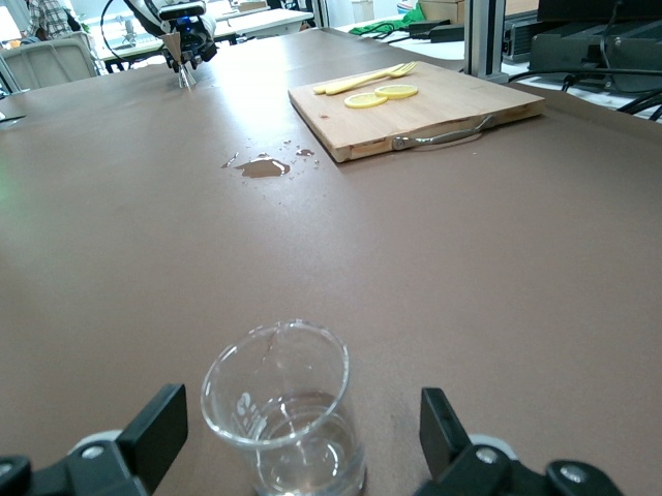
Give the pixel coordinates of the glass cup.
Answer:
(281,414)

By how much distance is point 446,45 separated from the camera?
2.948ft

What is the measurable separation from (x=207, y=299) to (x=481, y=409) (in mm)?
177

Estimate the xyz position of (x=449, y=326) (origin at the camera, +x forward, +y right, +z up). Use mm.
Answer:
(210, 61, -40)

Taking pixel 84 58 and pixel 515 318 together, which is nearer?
pixel 515 318

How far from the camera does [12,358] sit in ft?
0.81

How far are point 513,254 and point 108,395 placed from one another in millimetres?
246

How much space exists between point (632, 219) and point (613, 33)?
1.151ft

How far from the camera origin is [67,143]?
2.269 feet

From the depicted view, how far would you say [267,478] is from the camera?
0.517 ft

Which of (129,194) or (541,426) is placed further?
(129,194)

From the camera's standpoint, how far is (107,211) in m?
0.41

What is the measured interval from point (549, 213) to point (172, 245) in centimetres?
29.1

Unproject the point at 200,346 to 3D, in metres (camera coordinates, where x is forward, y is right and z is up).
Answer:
(0.227, -0.076, -0.055)

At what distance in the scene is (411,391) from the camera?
182mm

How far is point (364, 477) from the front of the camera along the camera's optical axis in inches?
6.05

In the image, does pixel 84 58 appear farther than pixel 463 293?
Yes

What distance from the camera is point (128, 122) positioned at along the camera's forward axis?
2.442 ft
